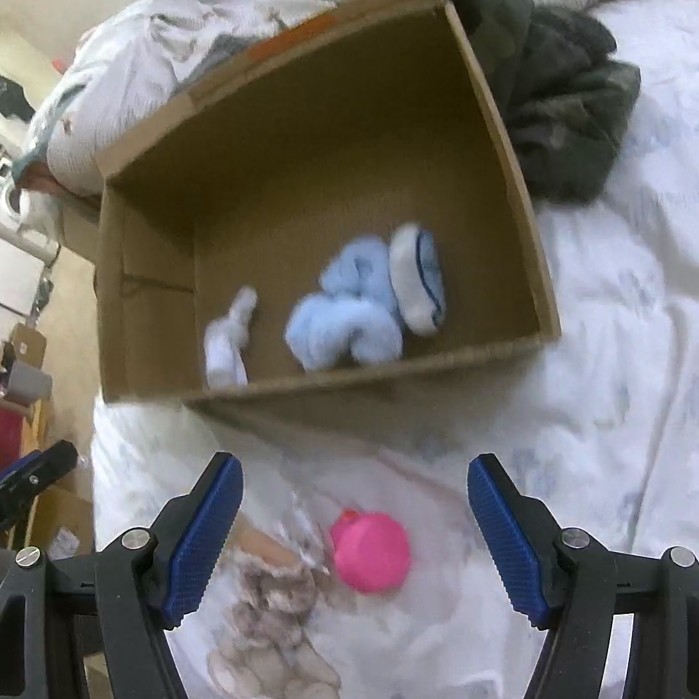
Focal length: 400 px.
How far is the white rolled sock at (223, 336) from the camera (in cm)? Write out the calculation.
Physical span ≈ 3.3 cm
Edge pixels: (204, 334), (247, 340)
Apparent span = √((247 - 204)² + (340 - 334)²) = 43 px
Depth = focal length · physical span / apparent span = 400 · 3.3 / 43 = 30.7 cm
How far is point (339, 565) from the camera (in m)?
0.187
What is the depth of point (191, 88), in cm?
34.0
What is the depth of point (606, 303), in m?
0.206
